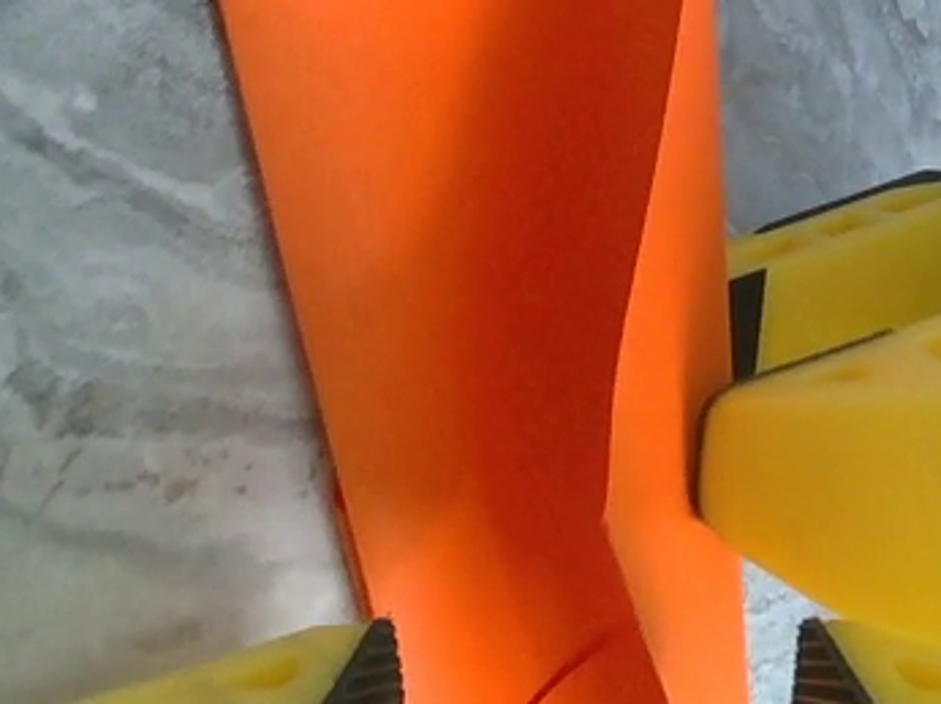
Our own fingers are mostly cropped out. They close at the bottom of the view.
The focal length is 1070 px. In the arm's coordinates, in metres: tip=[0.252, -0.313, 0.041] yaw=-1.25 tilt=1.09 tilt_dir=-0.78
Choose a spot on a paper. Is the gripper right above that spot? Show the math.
Paper: at (488, 167)
Where the gripper would land: (371, 626)
Offset right in the image ≈ 0.015 m
Offset up in the image ≈ 0.047 m
Image right, in the arm's axes = (cos(yaw), sin(yaw)) = (cos(-1.25), sin(-1.25)) = (0.315, -0.949)
Image up, in the arm's axes = (-sin(yaw), cos(yaw)) = (0.949, 0.315)
Move = offset right × image right + offset up × image up = 0.015 × (0.315, -0.949) + 0.047 × (0.949, 0.315) = (0.049, 0.001) m
New position = tip + move = (0.252, -0.313) + (0.049, 0.001) = (0.301, -0.312) m
Distance to move = √(0.049² + 0.001²) = 0.049 m
Lined up (within 0.02 m)? 0.049 ≥ 0.02, so no
